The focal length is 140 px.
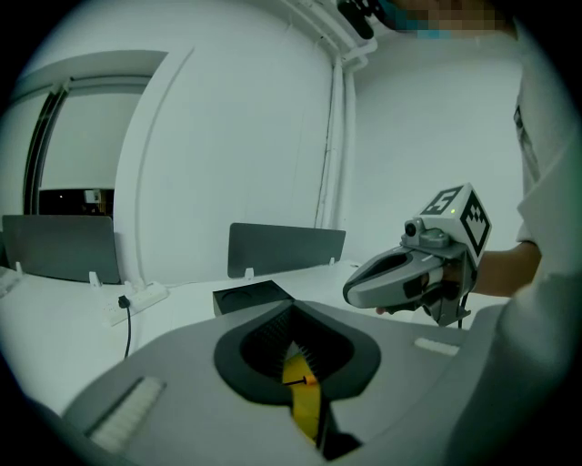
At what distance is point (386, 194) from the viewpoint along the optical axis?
0.880 m

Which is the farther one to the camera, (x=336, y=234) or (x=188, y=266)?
(x=336, y=234)

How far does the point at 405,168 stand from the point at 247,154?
1.042 meters

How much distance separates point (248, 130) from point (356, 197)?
2.946ft

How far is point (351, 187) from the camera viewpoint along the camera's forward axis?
105.5cm

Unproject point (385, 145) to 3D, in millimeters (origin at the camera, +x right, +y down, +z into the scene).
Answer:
(737, -685, 849)

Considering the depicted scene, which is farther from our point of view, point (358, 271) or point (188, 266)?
point (188, 266)

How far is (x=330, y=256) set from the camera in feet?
3.072

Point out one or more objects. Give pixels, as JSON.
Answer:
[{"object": "yellow tray", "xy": [306, 409]}, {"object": "screwdriver", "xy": [305, 379]}]

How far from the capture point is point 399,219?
0.819m

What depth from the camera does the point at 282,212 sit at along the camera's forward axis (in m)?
0.771

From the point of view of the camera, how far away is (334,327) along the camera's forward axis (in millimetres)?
61

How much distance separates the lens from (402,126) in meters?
0.730

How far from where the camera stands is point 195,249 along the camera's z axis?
0.524m

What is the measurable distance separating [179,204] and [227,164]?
0.880ft

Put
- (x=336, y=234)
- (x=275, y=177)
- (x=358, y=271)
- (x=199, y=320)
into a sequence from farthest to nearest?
1. (x=336, y=234)
2. (x=275, y=177)
3. (x=199, y=320)
4. (x=358, y=271)

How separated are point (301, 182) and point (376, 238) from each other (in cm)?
68.8

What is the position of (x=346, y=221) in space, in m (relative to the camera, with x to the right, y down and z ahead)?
(0.433, -0.084, 1.042)
